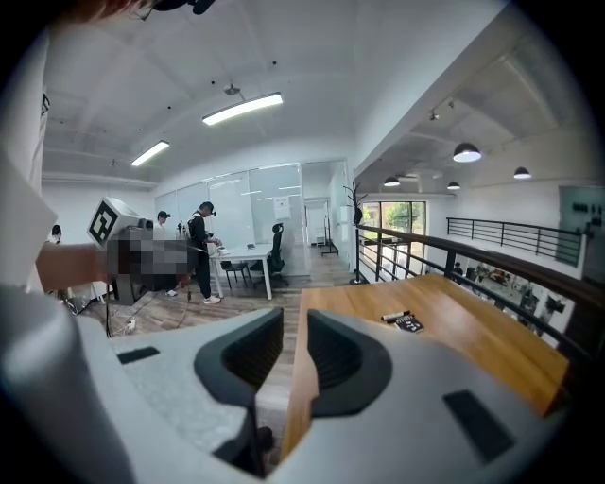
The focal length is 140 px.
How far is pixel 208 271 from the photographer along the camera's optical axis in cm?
213.1

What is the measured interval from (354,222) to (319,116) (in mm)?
2331

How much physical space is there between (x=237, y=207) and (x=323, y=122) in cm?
256.0

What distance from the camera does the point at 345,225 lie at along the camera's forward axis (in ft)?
10.352

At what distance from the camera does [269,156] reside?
268.0 cm

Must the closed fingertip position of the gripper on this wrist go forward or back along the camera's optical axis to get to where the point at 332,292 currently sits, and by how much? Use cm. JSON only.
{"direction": "forward", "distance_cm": 71.6}

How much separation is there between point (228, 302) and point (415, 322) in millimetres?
2482

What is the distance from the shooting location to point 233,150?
2705 millimetres

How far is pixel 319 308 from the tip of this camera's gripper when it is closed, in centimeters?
66.5

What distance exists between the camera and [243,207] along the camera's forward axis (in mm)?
2915

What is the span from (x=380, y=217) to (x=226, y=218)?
5.606m

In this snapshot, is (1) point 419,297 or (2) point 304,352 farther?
(1) point 419,297

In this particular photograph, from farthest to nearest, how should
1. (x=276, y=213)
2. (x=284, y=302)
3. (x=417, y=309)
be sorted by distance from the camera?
(x=276, y=213), (x=284, y=302), (x=417, y=309)

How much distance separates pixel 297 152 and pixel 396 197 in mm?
4726

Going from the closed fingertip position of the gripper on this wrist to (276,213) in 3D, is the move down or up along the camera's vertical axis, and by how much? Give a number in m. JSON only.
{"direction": "up", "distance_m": 0.624}

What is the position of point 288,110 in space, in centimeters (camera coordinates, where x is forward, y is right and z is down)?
(218.5, -13.6, -252.1)

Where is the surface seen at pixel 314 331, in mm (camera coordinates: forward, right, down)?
(92, 13, 65)

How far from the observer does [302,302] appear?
77.0 centimetres

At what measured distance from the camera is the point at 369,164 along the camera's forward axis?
87.61 inches

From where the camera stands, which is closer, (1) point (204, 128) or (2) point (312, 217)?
(1) point (204, 128)

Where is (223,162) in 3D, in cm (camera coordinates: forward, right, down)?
(277.1, -161.8, -176.6)

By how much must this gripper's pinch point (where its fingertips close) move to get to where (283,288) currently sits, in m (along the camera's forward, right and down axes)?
(2.434, -0.227, 0.827)

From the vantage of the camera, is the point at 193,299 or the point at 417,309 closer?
the point at 417,309

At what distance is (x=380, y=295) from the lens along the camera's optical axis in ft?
2.301

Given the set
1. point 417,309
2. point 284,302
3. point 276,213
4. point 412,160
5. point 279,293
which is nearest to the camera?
point 417,309

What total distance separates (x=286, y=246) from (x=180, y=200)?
2.998 metres

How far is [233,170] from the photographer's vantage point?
2788 mm
